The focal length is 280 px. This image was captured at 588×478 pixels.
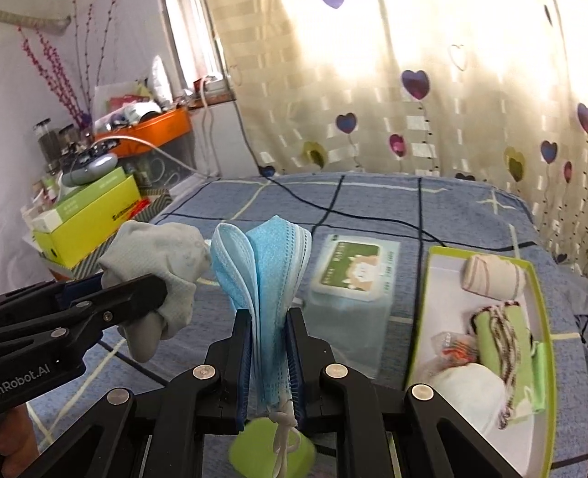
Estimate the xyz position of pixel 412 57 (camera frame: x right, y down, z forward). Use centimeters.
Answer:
(24.8, -36.3, 44.1)

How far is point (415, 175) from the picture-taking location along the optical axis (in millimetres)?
543

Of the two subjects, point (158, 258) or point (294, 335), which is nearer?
point (294, 335)

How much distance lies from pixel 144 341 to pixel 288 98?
1.811 feet

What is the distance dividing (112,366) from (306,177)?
1.712 ft

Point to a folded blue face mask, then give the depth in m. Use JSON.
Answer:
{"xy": [267, 262], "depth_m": 0.116}

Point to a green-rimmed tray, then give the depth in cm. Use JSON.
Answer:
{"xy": [431, 295], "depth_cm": 30.3}

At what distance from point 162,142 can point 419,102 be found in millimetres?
630

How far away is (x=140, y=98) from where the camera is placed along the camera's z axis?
2.123 feet

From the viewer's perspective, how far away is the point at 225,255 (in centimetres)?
12.0

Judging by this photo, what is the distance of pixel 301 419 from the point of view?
0.066 metres

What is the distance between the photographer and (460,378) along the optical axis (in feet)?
0.542

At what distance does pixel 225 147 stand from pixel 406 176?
0.501 meters

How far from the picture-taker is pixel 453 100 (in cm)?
42.7

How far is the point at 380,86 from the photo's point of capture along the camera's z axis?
1.600 feet

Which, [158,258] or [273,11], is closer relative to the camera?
[158,258]

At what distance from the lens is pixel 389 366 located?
0.794ft

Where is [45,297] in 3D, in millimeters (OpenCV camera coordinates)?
(-149, 35, 117)

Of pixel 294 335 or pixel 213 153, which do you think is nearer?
pixel 294 335
